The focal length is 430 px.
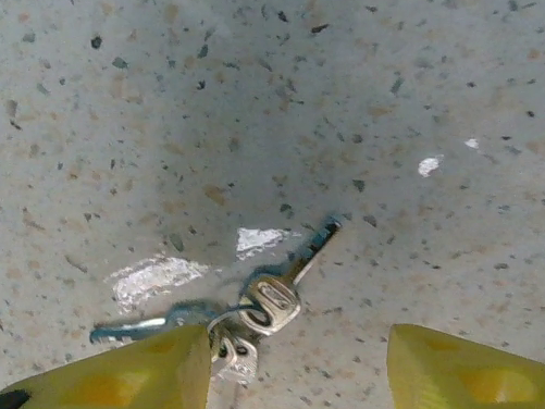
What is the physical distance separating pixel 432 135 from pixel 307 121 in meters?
0.03

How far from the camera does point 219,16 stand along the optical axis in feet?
0.27

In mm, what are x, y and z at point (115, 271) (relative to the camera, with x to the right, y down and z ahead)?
(-39, 17, 109)

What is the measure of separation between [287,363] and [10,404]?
0.07 metres

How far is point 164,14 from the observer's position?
0.08 m

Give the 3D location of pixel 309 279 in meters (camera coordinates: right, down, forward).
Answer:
(0.009, 0.019, 0.108)

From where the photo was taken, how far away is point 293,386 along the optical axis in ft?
0.41

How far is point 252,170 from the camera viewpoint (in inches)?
3.78

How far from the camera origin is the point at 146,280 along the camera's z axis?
4.30 inches

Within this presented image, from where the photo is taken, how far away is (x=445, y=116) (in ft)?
0.29

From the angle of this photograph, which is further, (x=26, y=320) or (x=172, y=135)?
(x=26, y=320)

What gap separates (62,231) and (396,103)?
8.2 cm

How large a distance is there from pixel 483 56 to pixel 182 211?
7.4cm

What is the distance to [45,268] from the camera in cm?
10.8

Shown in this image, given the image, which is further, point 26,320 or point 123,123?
point 26,320

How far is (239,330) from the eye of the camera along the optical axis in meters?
0.12

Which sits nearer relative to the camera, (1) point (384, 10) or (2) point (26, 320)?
(1) point (384, 10)
